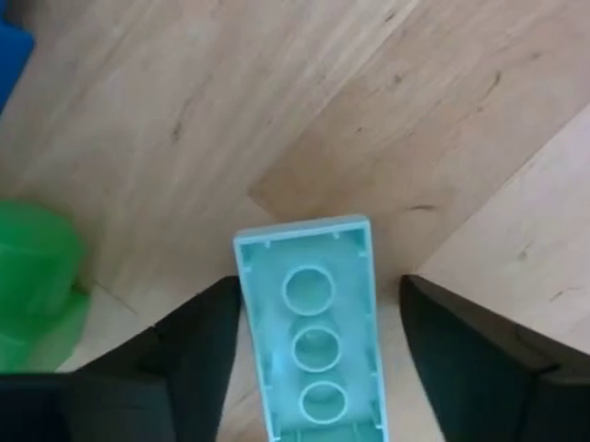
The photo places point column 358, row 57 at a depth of 9.1 centimetres.
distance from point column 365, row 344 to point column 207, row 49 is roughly 8.0 centimetres
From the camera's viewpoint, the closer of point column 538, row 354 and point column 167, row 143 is point column 538, row 354.
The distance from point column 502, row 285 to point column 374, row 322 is 4.0 centimetres.
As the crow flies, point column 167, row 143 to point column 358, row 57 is 4.9 centimetres.
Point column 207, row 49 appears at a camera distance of 8.9 centimetres.
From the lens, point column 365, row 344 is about 10.0 centimetres away.
